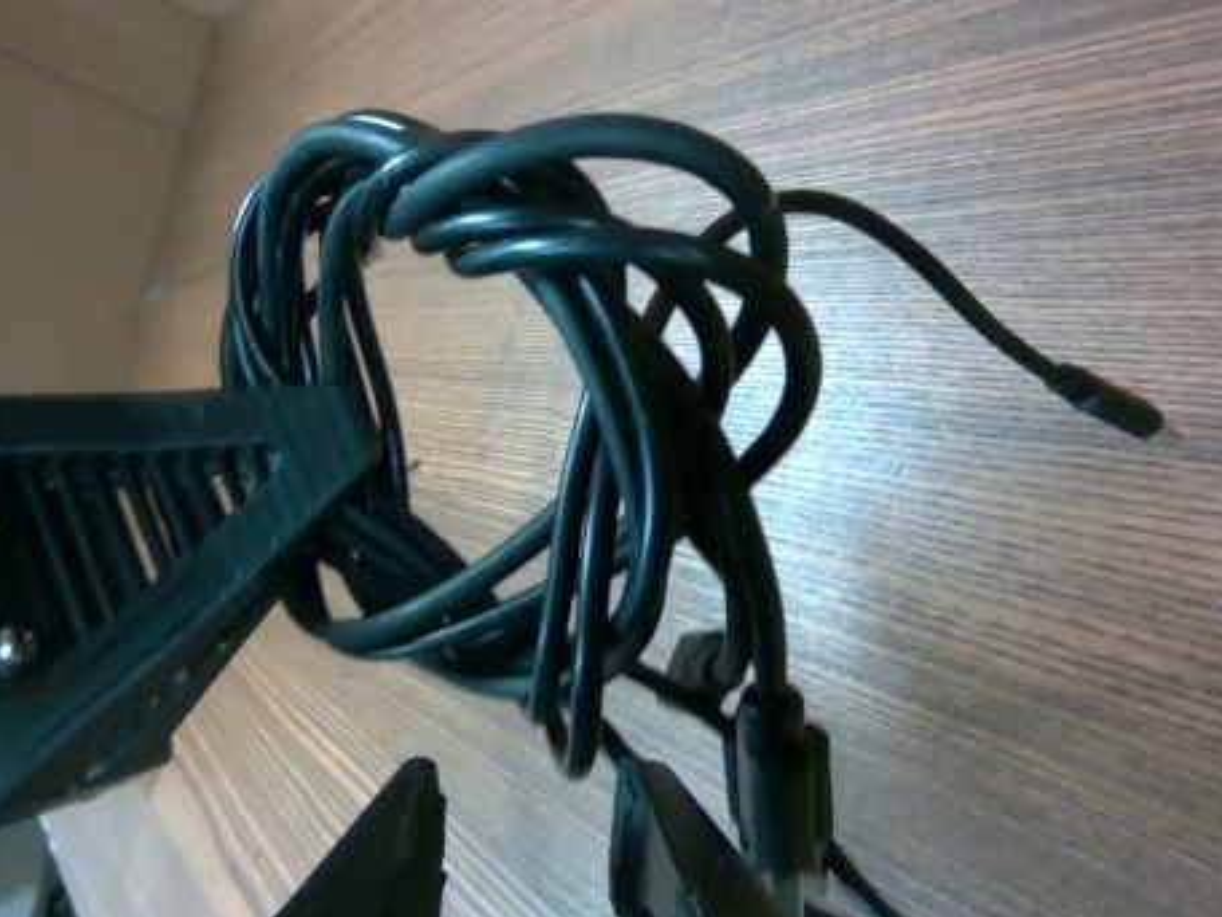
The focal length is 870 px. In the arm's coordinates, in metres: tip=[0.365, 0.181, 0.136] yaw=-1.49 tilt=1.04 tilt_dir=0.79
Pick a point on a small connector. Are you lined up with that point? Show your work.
Small connector: at (1086, 390)
Where the gripper would land if lowered vertically: (779, 785)
Offset right in the picture ≈ 0.024 m
Offset up in the picture ≈ 0.081 m
Picture right, in the arm's axes = (cos(yaw), sin(yaw)) = (cos(-1.49), sin(-1.49)) = (0.081, -0.997)
Picture up, in the arm's axes = (-sin(yaw), cos(yaw)) = (0.997, 0.081)
Move = offset right · picture right + offset up · picture up = 0.024 · (0.081, -0.997) + 0.081 · (0.997, 0.081) = (0.083, -0.017) m
Target = tip + move = (0.365, 0.181) + (0.083, -0.017) = (0.448, 0.164) m
Length of the move = √(0.083² + (-0.017)²) = 0.085 m
Lined up (within 0.02 m)? 0.085 ≥ 0.02, so no
